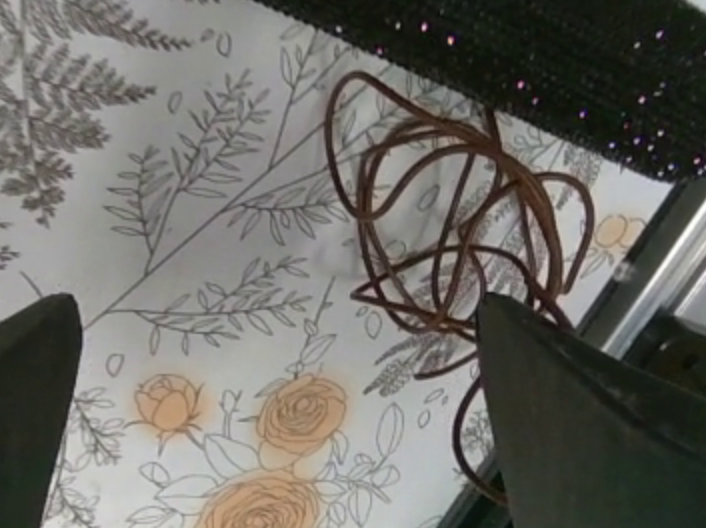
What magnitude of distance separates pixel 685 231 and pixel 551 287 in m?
0.047

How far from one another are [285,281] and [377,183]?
35 mm

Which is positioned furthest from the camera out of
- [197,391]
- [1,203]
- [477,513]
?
[477,513]

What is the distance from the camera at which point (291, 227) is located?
7.74 inches

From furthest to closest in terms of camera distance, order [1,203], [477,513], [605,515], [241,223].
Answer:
[477,513]
[241,223]
[1,203]
[605,515]

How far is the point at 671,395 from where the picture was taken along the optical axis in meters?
0.100

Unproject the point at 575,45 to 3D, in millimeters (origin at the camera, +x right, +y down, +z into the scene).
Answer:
(44, -44, 159)

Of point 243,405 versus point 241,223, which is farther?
point 243,405

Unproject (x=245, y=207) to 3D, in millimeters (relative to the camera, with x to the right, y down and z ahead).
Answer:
(-26, -14, 189)

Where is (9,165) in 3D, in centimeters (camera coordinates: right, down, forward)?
(-7.5, -2.2, 16.5)

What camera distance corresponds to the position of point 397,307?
21.5 centimetres

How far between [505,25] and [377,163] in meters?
0.052

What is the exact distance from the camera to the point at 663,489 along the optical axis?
8.1 cm

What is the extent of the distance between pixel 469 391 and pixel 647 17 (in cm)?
12.5

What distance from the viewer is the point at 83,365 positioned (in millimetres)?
196

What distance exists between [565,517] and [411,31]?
8.9cm

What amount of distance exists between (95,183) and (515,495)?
0.109m

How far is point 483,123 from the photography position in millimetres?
200

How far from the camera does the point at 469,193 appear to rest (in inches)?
8.25

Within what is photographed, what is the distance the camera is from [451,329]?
22.9 centimetres

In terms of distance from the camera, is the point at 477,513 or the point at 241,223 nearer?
the point at 241,223

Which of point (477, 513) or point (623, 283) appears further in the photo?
point (477, 513)

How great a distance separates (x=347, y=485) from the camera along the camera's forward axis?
9.78 inches
